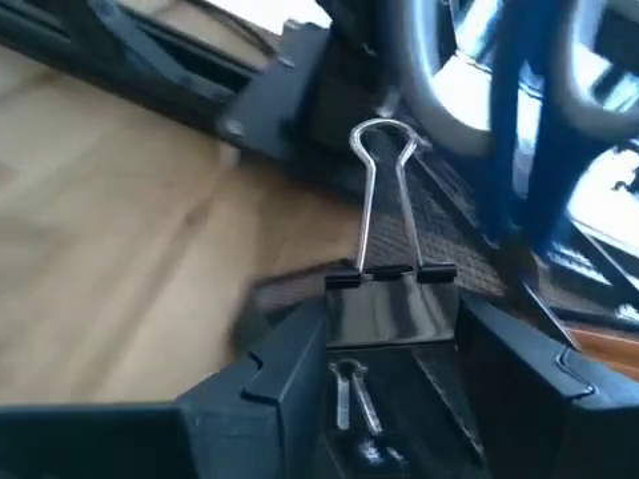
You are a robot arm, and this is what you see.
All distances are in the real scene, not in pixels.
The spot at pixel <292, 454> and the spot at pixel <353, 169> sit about 227 millimeters from each other.
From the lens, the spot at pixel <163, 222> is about 230 millimeters away.
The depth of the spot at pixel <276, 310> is 172 millimeters.
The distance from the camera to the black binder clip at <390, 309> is 104 millimeters.
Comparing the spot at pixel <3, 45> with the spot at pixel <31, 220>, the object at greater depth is the spot at pixel <3, 45>.
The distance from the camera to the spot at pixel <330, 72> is 248 millimeters.
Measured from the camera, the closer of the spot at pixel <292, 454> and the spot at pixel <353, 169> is the spot at pixel <292, 454>.
